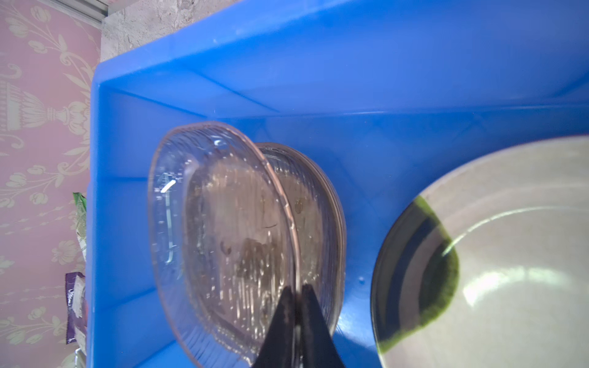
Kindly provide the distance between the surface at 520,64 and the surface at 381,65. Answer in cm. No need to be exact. about 5 centimeters
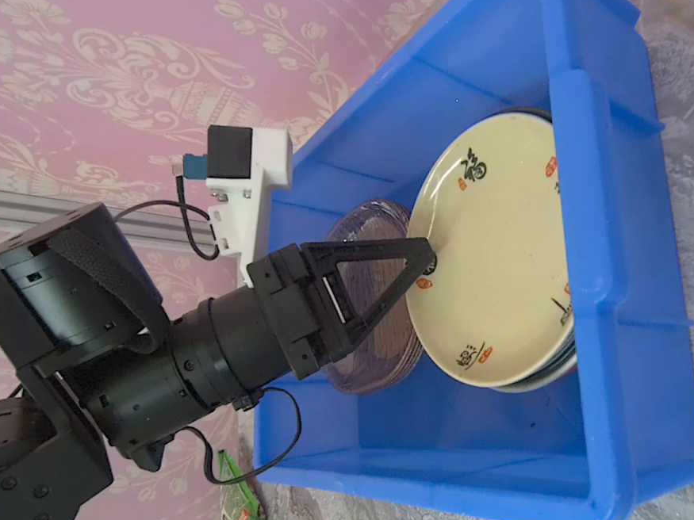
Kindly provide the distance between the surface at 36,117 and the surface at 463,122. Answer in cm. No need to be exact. about 52 centimeters
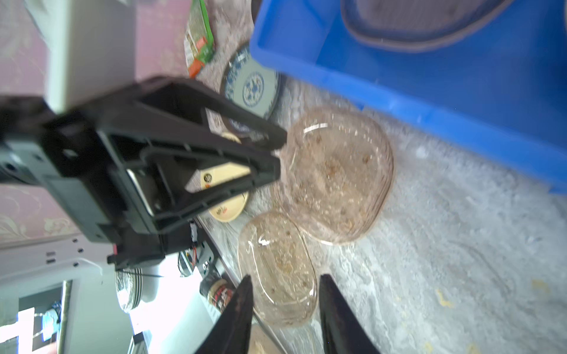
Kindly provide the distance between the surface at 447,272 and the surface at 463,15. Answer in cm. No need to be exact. about 20 centimeters
